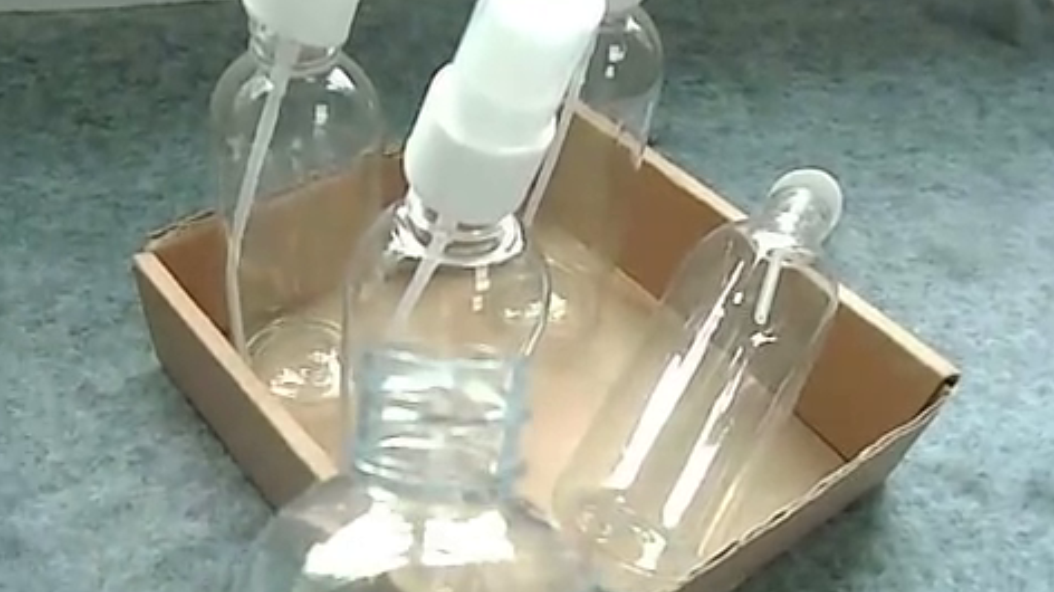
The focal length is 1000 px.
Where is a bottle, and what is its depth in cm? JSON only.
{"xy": [646, 490], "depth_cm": 24.6}
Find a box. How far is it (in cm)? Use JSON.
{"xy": [878, 385], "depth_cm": 27.3}
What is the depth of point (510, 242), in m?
0.187
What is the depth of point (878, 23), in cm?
46.7
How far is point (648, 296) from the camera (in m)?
0.329
